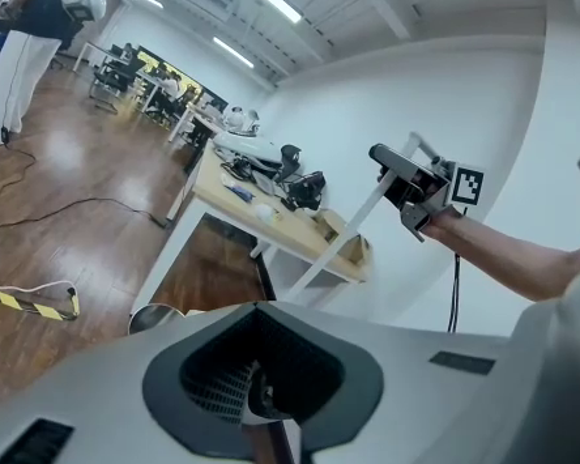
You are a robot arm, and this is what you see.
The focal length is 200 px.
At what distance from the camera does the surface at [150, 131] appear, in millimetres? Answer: The depth is 2541 millimetres.
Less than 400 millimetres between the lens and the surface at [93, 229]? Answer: no
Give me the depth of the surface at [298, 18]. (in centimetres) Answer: It's roughly 145.7 centimetres from the lens.
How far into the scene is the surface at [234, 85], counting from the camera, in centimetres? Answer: It's 384.2 centimetres away.
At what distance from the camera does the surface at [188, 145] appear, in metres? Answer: Somewhere near 3.357 metres.
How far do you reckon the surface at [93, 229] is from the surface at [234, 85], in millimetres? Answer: I'd say 4688 millimetres.
